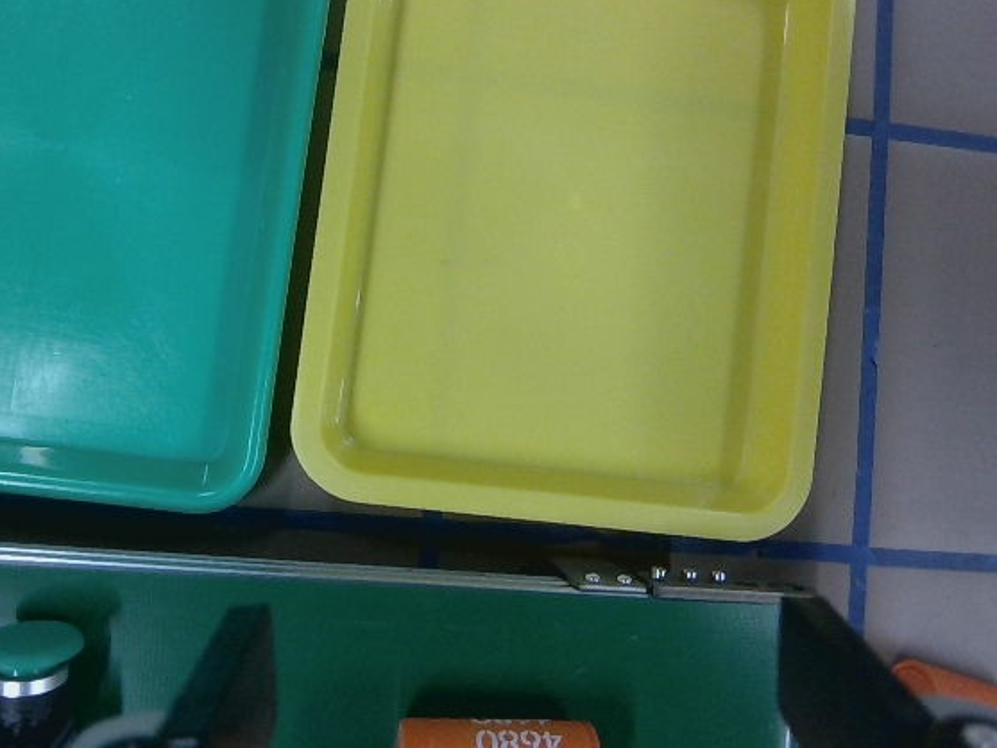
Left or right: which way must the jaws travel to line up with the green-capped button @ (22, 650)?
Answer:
The answer is left.
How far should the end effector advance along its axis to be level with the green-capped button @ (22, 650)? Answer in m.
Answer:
The green-capped button @ (22, 650): 0.162 m.
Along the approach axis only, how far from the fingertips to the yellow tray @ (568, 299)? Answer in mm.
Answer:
287 mm in the pointing direction.
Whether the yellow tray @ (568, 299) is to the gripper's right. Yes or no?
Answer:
yes
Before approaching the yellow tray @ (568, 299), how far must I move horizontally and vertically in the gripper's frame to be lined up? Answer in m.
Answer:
To line the gripper up with the yellow tray @ (568, 299) in its own frame, it should move 0.045 m to the right and 0.036 m up.
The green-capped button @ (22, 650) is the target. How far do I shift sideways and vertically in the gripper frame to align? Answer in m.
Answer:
Move the gripper 0.187 m to the left and 0.094 m down.
